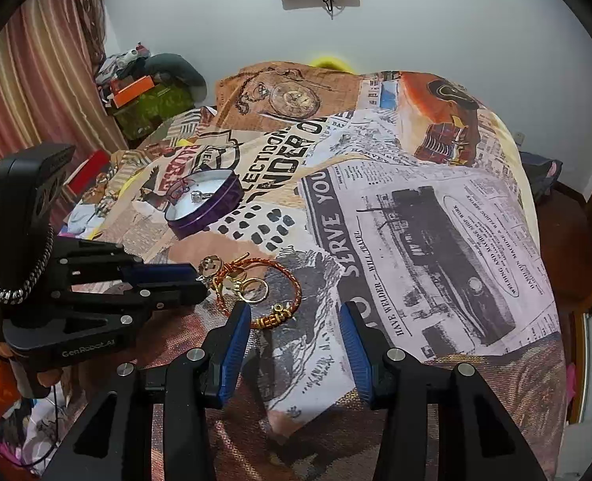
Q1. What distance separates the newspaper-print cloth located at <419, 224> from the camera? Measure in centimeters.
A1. Around 20.7 cm.

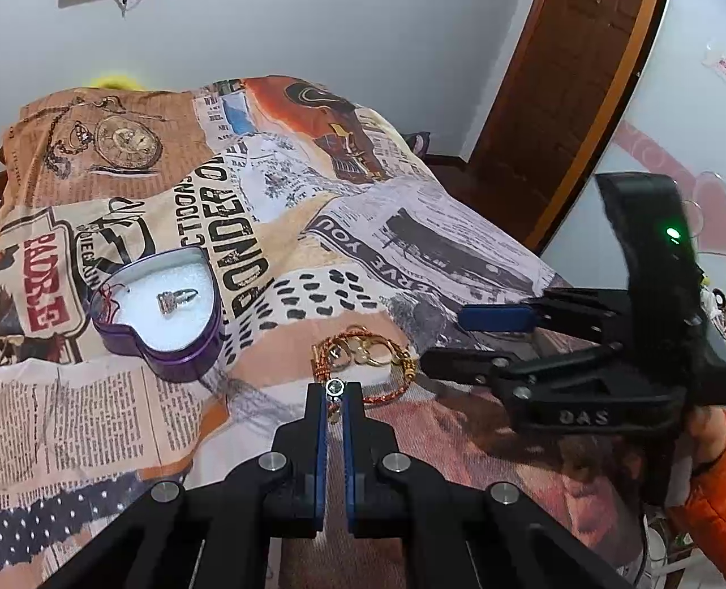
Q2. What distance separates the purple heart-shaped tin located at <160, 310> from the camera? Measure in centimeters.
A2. Around 21.3 cm.

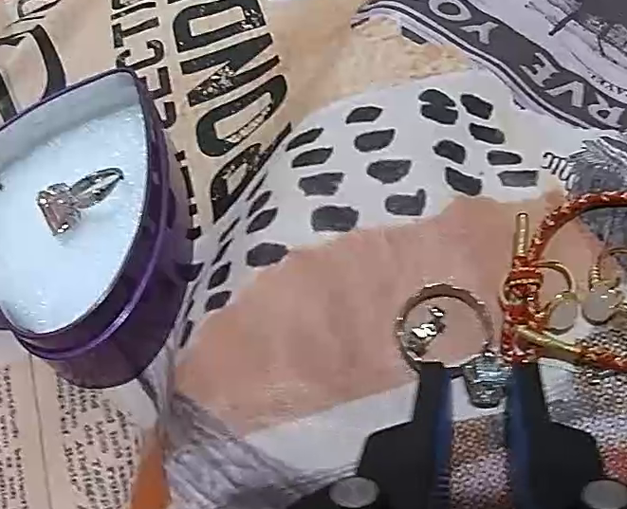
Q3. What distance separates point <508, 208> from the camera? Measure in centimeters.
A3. Around 14.7 cm.

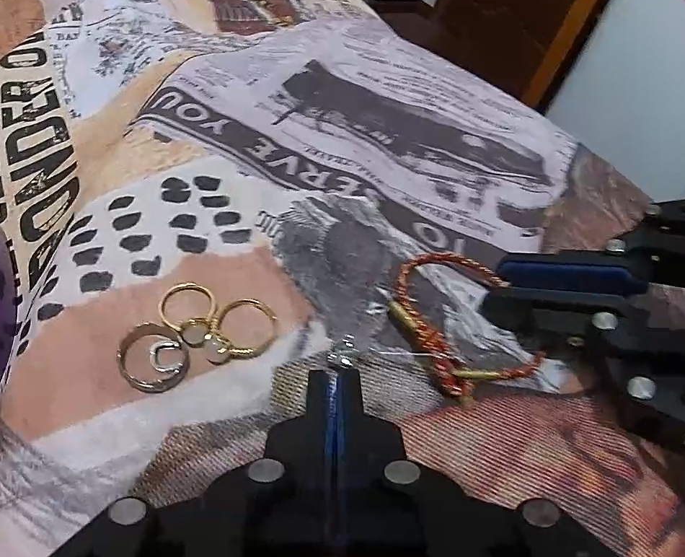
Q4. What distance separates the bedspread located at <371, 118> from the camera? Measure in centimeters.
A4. Around 25.5 cm.

